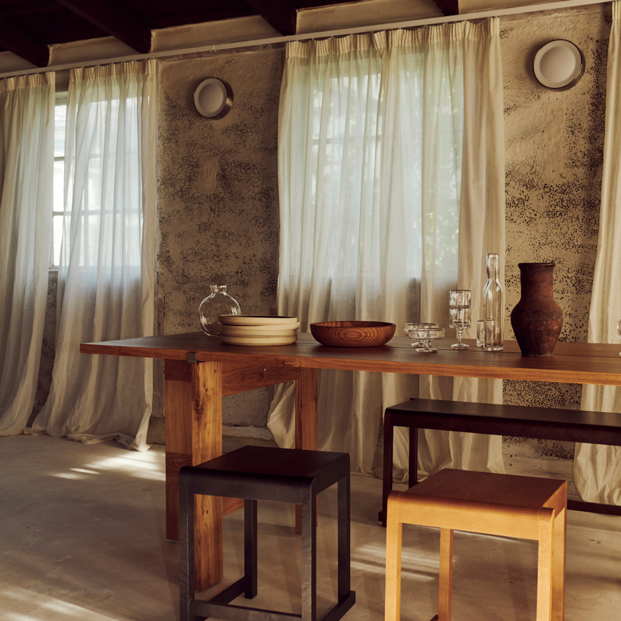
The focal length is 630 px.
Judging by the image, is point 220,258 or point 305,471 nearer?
point 305,471

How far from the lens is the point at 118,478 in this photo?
133 inches

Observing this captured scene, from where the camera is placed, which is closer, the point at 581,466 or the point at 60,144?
the point at 581,466

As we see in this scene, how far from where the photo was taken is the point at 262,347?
2.02m

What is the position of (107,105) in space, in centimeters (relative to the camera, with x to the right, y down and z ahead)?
(-137, -139, 423)

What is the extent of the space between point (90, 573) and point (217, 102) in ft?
9.48

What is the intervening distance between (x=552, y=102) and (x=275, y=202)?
1669mm

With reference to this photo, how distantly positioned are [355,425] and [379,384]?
273mm

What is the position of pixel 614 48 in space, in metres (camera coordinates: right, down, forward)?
(1.51, -1.30, 3.10)

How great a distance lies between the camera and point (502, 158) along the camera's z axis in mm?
3301

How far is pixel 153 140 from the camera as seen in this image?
4.13 m

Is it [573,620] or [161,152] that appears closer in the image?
[573,620]

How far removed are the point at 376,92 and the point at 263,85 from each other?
793mm

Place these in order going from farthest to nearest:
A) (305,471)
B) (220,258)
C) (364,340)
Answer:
(220,258) > (364,340) > (305,471)

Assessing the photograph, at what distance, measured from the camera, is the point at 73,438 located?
4195 millimetres

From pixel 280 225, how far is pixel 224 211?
1.67 feet

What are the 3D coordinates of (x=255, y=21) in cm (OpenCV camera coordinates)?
(-35, -183, 396)

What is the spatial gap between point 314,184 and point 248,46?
1046 mm

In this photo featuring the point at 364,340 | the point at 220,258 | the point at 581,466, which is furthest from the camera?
the point at 220,258

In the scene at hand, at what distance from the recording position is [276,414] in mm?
3719

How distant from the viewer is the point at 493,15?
3.34 m

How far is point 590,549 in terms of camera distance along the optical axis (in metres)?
2.48

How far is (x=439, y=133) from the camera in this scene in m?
3.41
